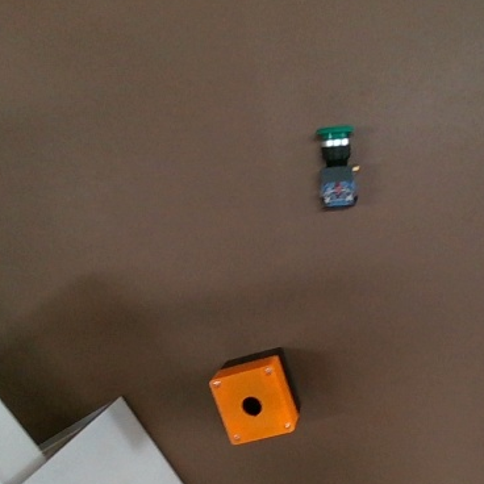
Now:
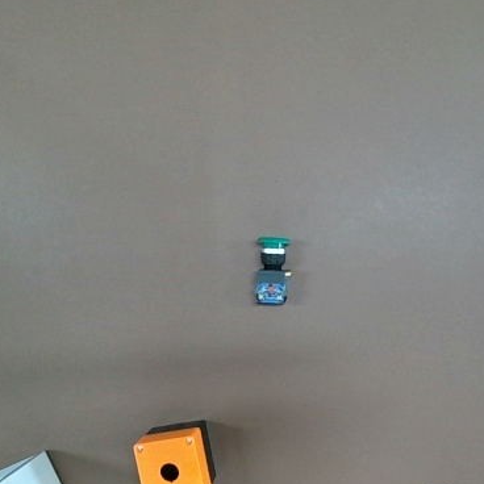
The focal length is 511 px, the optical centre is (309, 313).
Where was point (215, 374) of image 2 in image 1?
[286, 295]
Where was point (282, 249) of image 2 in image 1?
[345, 139]
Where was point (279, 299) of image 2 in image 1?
[348, 199]
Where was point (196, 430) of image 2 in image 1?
[274, 359]
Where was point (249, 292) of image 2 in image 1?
[313, 196]
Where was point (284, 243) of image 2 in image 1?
[347, 133]
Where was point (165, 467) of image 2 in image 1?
[246, 401]
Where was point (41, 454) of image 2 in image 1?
[117, 400]
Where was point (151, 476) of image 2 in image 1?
[233, 412]
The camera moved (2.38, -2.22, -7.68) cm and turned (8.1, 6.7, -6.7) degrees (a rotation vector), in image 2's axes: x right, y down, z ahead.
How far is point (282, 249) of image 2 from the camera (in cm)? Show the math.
Same point in image 1: (345, 139)
Lens distortion: small
Without the rotation = (345, 139) rotated by (-8.1, -6.7, 6.7) degrees = (300, 218)
Disparity in y = 218 - 249 = -31 px
Pixels from centre = 218 - 313 = -95 px
Depth = (focal length * move down - pixels from centre * move ahead) / disparity = (511 * (-2.22) - (-95) * (-7.68)) / (-31) = (-1134.42 - 729.6) / (-31) = -1864.02 / (-31) = 60.1 cm
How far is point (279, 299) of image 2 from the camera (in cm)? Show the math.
Same point in image 1: (348, 199)
Lens distortion: small
Without the rotation = (348, 199) rotated by (-8.1, -6.7, 6.7) degrees = (297, 275)
Disparity in y = 275 - 299 = -24 px
Pixels from centre = 275 - 313 = -38 px
Depth = (focal length * move down - pixels from centre * move ahead) / disparity = (511 * (-2.22) - (-38) * (-7.68)) / (-24) = (-1134.42 - 291.84) / (-24) = -1426.26 / (-24) = 59.4 cm
